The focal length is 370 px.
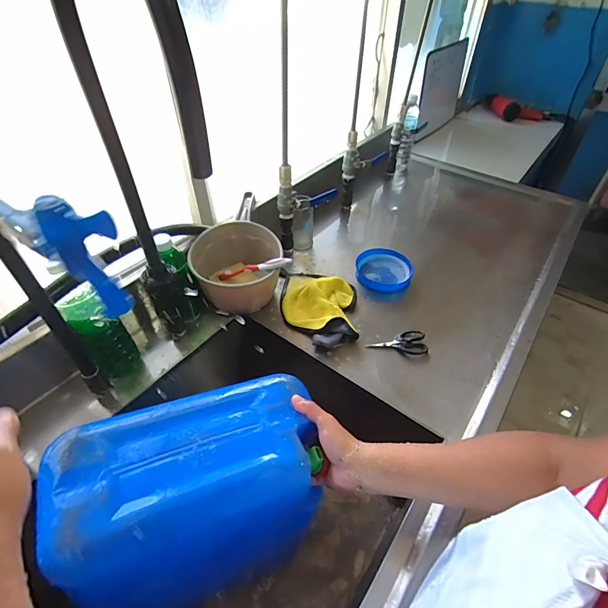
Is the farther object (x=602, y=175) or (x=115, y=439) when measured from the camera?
(x=602, y=175)

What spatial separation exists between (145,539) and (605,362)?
1870 millimetres

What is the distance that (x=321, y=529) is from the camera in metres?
0.749

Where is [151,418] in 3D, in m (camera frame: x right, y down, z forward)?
(-0.182, 0.138, 0.447)

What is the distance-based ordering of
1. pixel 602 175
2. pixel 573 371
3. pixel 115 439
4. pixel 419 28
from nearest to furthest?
pixel 115 439 < pixel 419 28 < pixel 573 371 < pixel 602 175

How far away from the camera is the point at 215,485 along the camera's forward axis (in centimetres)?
40.4

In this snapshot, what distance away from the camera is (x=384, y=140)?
3.549 feet

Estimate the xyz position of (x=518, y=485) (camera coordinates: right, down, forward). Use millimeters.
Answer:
(214, 181, 355)

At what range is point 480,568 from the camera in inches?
9.99

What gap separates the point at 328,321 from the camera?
0.661 metres

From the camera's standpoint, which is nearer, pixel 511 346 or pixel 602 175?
pixel 511 346

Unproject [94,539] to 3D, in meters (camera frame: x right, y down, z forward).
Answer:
(-0.192, 0.216, 0.342)

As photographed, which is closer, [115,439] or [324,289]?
[115,439]

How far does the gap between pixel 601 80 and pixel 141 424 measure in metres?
2.130

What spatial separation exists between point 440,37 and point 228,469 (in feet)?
4.729

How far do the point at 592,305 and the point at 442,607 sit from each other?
2083 millimetres

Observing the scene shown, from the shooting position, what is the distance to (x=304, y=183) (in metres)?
0.872

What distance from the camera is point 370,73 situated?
111.4 cm

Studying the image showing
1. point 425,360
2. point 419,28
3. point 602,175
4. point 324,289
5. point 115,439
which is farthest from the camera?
point 602,175

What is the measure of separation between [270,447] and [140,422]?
0.513 ft

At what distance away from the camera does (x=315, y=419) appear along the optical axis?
469 millimetres

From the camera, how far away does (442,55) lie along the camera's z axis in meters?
1.291

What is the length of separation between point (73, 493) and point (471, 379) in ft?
1.857
